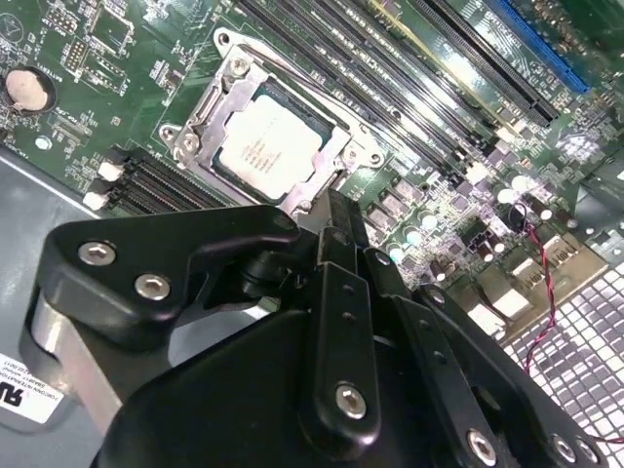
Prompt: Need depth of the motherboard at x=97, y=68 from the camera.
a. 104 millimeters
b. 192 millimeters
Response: b

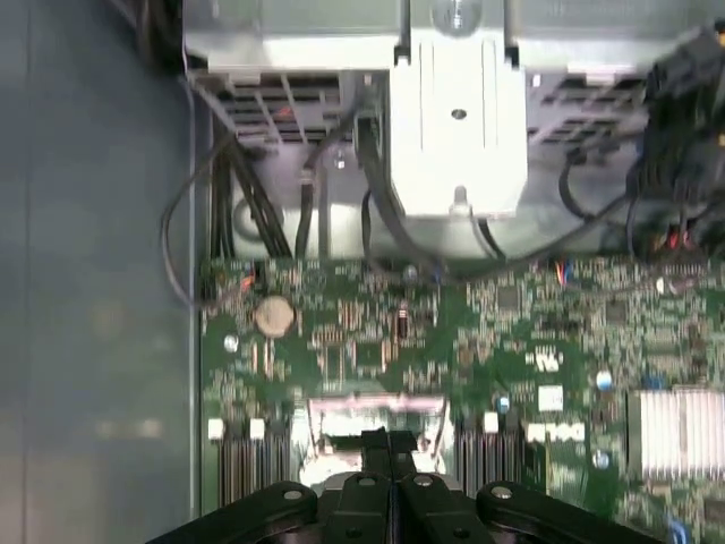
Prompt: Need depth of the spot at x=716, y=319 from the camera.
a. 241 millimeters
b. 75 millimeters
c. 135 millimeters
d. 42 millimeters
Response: a

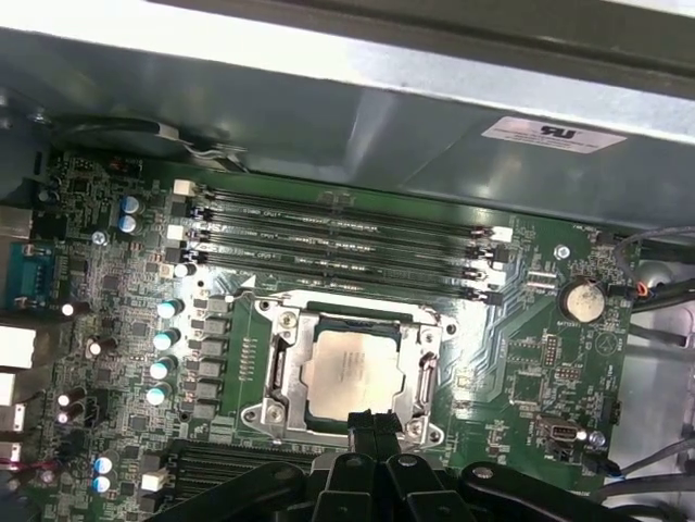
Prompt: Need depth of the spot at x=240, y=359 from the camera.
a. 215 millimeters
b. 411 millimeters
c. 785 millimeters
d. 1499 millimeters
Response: a

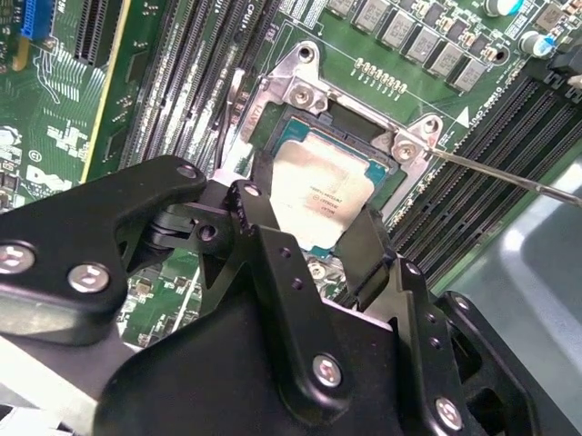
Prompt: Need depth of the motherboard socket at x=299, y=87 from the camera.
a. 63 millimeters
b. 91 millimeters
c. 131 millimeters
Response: c

